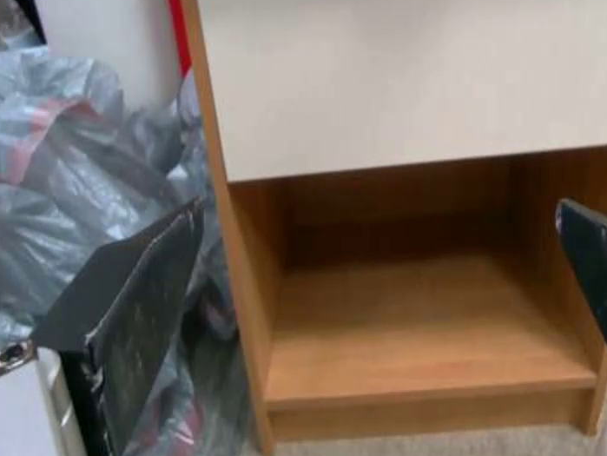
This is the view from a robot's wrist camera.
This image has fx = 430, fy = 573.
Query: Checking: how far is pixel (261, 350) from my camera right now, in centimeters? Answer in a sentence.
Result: The camera is separated from pixel (261, 350) by 49.7 centimeters.
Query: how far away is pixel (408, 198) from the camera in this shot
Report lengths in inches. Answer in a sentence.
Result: Pixel (408, 198) sits 27.7 inches from the camera.
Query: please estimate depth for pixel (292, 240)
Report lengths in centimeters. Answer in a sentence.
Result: The distance from the camera to pixel (292, 240) is 70.7 centimeters.
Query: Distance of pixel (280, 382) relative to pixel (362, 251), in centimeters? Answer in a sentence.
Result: The distance of pixel (362, 251) from pixel (280, 382) is about 22.2 centimeters.
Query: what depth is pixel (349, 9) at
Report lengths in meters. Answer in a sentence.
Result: Along the camera's viewing axis, pixel (349, 9) is 0.308 meters out.
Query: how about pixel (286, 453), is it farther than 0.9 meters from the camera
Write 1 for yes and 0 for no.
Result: 0
